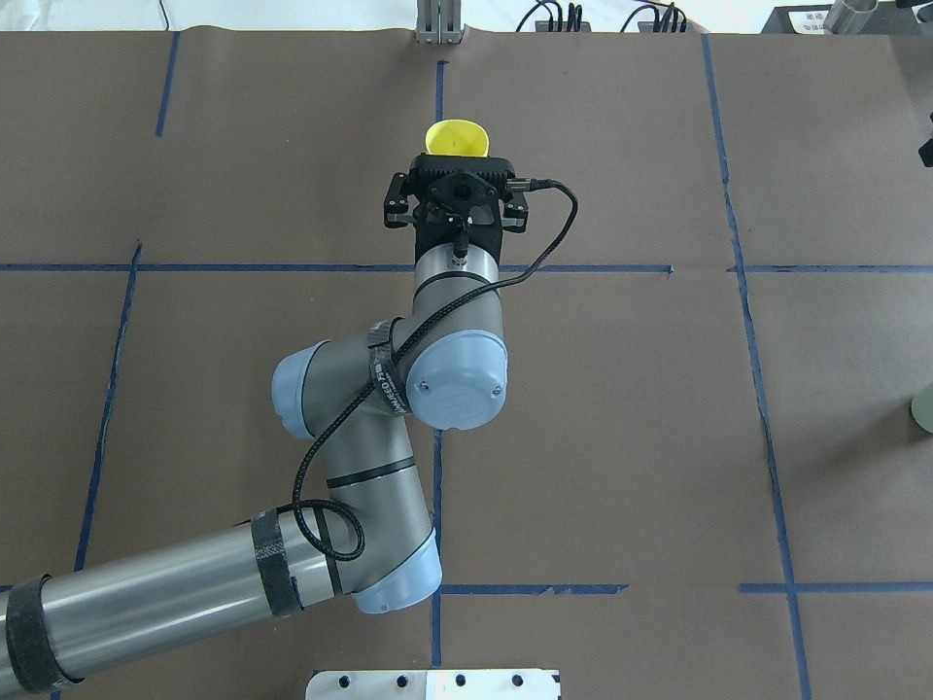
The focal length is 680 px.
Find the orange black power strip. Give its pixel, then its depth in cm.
(544, 17), 114.9 cm
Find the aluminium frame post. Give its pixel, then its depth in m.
(437, 21), 0.991 m
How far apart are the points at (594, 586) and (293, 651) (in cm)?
33.6
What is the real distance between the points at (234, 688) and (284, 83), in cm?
80.5
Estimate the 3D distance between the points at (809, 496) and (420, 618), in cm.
47.1
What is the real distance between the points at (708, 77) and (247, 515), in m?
0.89
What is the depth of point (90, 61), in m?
1.02
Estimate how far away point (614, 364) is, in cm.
85.3
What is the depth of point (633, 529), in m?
0.78
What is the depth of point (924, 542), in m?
0.78
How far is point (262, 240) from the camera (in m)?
0.91
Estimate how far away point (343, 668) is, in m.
0.72
